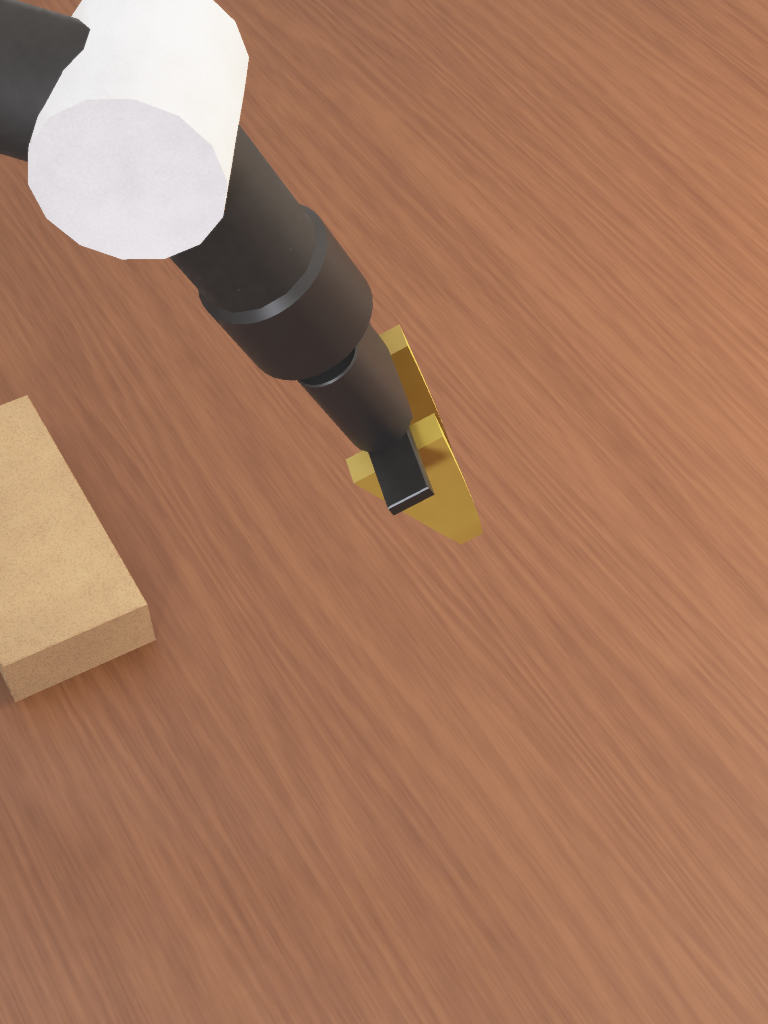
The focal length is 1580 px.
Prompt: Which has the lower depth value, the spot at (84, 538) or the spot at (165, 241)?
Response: spot at (165, 241)

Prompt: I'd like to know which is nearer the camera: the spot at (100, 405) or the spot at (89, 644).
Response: spot at (89, 644)

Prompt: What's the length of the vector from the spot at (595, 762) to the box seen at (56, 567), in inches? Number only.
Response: 13.1

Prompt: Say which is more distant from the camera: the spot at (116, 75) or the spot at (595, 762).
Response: spot at (595, 762)

